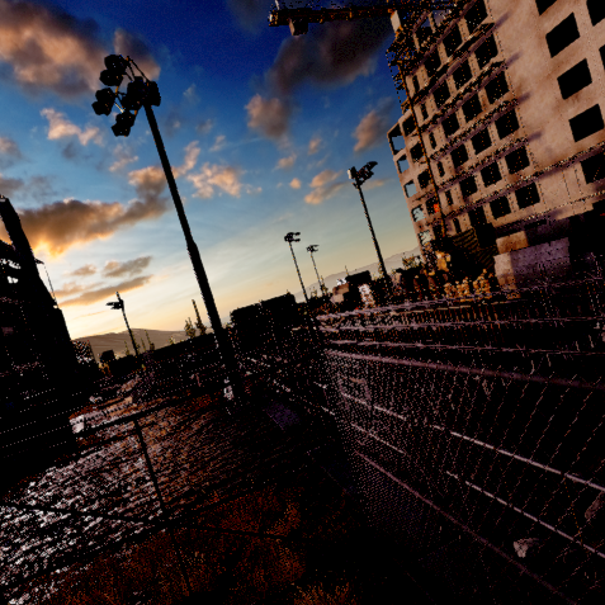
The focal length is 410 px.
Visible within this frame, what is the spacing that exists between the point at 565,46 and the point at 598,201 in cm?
1526

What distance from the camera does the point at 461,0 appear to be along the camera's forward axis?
1713 inches

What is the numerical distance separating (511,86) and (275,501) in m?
49.0

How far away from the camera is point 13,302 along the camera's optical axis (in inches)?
965

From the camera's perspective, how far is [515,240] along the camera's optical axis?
19118 millimetres

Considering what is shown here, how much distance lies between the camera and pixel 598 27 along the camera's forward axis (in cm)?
3346

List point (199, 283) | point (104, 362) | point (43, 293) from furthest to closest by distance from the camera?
point (104, 362) → point (43, 293) → point (199, 283)

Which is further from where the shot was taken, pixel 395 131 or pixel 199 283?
pixel 395 131

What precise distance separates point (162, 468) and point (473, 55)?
5265 cm

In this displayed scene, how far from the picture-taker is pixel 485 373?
1963mm

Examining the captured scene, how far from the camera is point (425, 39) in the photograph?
53.8 metres

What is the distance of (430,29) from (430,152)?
50.5 ft

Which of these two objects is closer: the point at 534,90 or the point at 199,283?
the point at 199,283

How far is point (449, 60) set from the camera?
4668 cm

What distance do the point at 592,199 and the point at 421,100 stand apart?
1077 inches

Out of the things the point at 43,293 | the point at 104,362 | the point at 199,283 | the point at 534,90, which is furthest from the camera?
the point at 104,362

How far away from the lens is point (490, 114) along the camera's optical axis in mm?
44569

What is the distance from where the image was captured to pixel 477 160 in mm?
49093

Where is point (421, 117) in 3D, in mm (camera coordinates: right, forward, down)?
(16491, 56225, -25422)

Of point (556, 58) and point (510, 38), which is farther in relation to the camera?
point (510, 38)

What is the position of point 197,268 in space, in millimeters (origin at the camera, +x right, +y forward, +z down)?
(-3458, 13525, -1122)

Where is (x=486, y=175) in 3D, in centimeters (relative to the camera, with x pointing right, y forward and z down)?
(2491, 5481, -1708)

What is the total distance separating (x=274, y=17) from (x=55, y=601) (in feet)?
258
